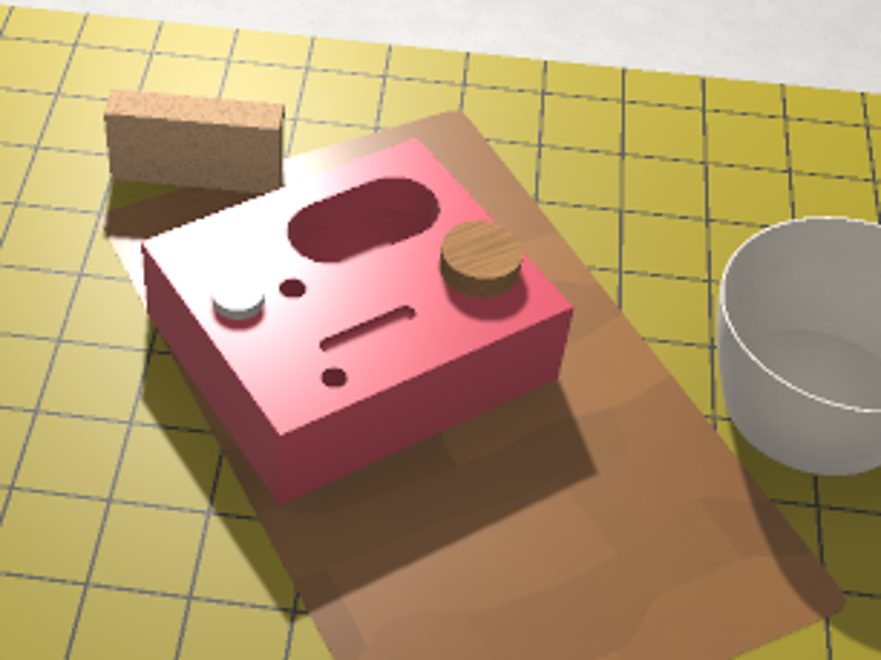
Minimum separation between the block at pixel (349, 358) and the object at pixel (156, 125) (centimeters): 5.0
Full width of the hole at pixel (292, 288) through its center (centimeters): 1.5
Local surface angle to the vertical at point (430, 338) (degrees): 90
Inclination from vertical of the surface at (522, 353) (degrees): 0
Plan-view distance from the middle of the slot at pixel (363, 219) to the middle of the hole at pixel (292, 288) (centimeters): 6.7
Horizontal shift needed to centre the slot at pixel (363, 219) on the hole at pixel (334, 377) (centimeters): 11.8
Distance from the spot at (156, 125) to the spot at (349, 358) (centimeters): 22.3
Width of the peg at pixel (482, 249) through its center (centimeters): 4.4
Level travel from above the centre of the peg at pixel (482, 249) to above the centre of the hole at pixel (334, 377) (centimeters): 11.2
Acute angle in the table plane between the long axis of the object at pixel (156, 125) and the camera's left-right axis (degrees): 4
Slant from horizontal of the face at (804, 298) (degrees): 73
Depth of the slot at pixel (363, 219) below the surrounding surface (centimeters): 2.6
